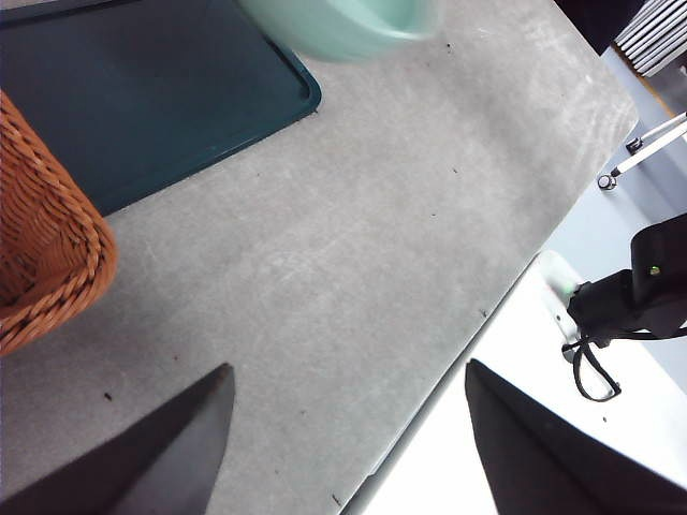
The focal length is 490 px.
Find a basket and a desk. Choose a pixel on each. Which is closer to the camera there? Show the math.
Basket: pixel (43, 258), depth ≈ 27.2 cm
Desk: pixel (322, 247), depth ≈ 39.9 cm
Depths: 27.2 < 39.9
Answer: basket
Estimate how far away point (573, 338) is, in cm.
49.8
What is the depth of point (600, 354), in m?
0.51
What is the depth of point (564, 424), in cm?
8.9
